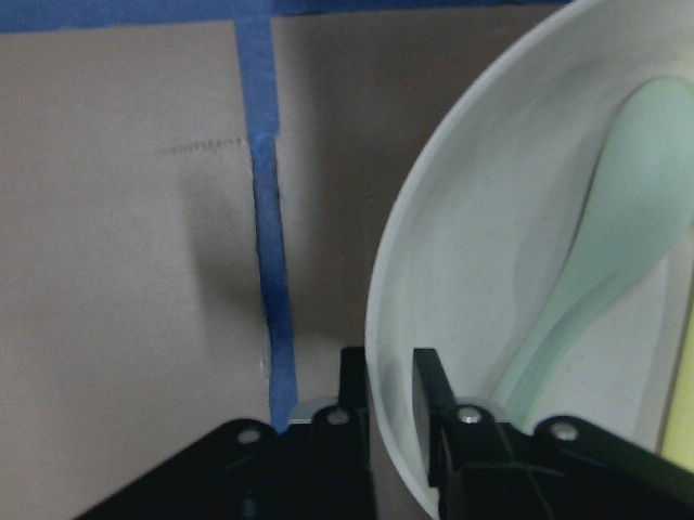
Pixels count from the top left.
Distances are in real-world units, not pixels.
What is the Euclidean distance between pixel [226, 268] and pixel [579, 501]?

118 mm

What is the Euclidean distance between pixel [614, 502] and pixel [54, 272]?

161 mm

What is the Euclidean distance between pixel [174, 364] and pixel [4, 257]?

61 mm

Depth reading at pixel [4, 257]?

154 mm

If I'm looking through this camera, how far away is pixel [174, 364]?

171 mm

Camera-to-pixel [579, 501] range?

82 mm

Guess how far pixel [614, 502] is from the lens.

98 mm

